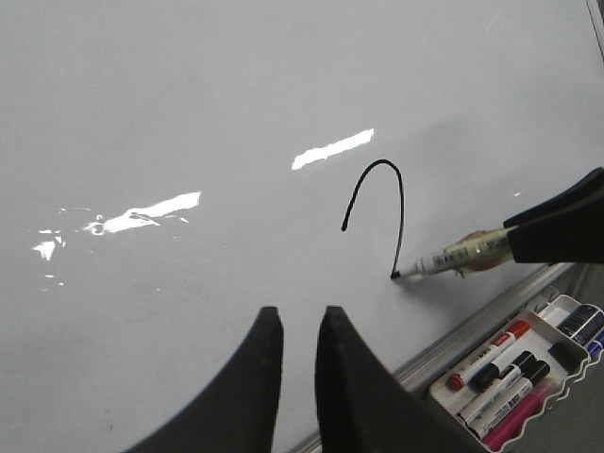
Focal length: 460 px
Input: Under 60 cm from the camera, the surface at <166, 363>? Write 1 for yes and 0 for no.
Output: 1
Input: please estimate depth for the surface at <337, 254>
Answer in a sentence.
Output: In camera coordinates, the surface at <337, 254> has a depth of 30.8 cm.
Input: The surface at <481, 158> is how far from the camera? Answer in a sentence.
Output: From the lens, the surface at <481, 158> is about 40.2 cm away.
